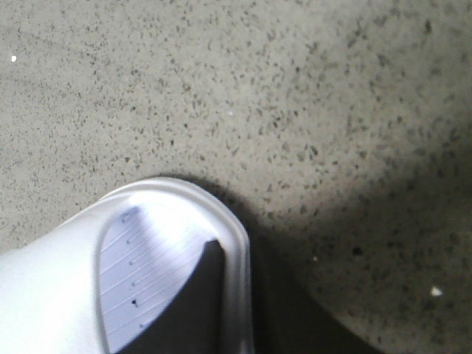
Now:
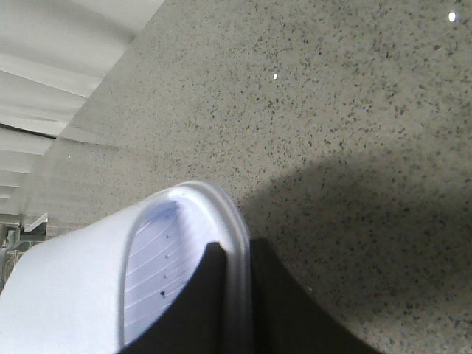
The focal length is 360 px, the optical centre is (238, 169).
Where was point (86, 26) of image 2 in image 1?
out of view
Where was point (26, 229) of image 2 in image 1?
out of view
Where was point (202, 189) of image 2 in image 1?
moved
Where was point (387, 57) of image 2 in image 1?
[94, 171]
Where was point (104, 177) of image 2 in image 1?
out of view
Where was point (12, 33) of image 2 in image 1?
out of view
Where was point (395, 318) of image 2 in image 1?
out of view
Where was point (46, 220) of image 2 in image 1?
out of view
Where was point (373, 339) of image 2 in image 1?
out of view
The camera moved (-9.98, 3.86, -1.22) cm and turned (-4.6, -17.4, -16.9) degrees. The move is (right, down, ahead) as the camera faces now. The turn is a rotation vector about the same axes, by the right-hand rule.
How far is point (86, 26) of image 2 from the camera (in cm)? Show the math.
Same point in image 1: out of view, so can't triangulate
Estimated depth ≈ 55.6 cm
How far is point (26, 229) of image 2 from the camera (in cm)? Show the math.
Same point in image 1: out of view, so can't triangulate
Estimated depth ≈ 94.0 cm
